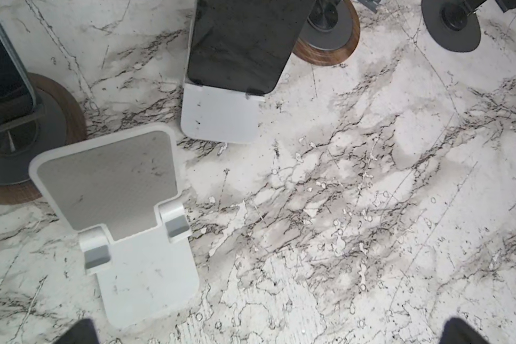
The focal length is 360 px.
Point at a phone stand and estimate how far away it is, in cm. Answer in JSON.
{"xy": [218, 112], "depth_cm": 30.6}
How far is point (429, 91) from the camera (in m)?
0.390
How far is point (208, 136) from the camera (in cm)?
29.9
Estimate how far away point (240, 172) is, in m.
0.307
